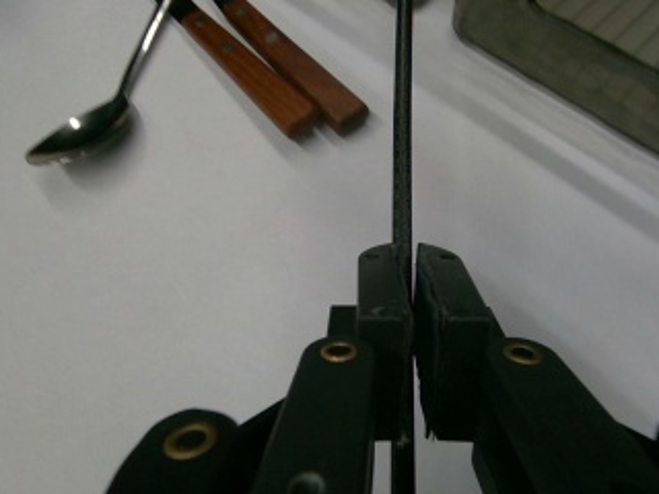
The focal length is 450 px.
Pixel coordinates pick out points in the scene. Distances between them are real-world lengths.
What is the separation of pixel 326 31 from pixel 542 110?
0.11 metres

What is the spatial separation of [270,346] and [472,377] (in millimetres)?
93

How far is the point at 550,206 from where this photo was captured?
0.16 metres

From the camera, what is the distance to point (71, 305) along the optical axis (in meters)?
0.17

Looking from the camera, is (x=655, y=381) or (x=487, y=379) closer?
(x=487, y=379)

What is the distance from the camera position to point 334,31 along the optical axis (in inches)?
8.37

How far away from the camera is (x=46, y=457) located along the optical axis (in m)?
0.15

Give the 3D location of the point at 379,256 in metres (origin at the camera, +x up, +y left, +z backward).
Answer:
(-0.002, -0.011, -0.095)

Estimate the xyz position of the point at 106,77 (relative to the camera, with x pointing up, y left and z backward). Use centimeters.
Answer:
(8.3, 10.8, -22.5)

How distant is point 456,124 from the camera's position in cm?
18.0

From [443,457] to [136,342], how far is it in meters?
0.11

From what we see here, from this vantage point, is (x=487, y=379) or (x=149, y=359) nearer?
(x=487, y=379)

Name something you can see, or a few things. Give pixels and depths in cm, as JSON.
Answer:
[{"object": "black chopstick", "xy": [402, 124], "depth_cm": 12.1}]

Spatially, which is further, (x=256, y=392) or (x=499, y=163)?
(x=499, y=163)

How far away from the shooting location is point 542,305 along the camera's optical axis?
0.14 metres

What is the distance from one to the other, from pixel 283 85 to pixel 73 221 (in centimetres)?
10.3

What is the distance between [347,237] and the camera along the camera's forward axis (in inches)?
6.54

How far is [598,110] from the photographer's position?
16.6 cm
